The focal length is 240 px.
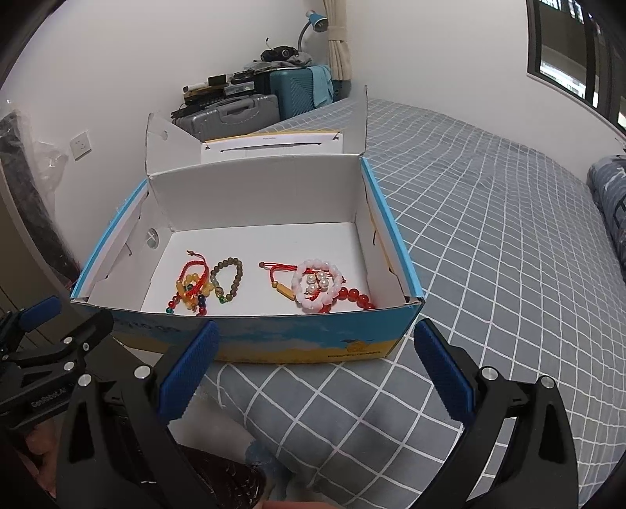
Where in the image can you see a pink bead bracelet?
(317, 290)

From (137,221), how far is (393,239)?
1.105 feet

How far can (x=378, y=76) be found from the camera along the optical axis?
3.363 feet

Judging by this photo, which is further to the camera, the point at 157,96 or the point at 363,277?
the point at 157,96

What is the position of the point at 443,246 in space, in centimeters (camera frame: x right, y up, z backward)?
(19.8, 1.3, -35.1)

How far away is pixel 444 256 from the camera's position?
33.5 centimetres

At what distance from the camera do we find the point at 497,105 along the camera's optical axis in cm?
73.0

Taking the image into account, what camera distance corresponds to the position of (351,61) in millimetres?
1038

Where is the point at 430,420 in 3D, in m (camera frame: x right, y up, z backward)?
(0.106, -0.159, -0.173)

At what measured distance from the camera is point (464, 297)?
0.911 ft

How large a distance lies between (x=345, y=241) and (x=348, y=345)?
0.19 meters

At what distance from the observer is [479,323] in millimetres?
248

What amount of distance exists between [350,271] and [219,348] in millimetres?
192

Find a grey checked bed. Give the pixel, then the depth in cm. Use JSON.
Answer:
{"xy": [489, 243], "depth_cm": 36.4}

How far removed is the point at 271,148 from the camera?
0.51m

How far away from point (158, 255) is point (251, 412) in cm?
28.3

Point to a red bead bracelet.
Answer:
[352, 296]

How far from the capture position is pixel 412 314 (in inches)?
6.46

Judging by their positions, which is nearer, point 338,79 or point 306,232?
point 306,232

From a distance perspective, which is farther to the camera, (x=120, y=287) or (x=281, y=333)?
(x=120, y=287)
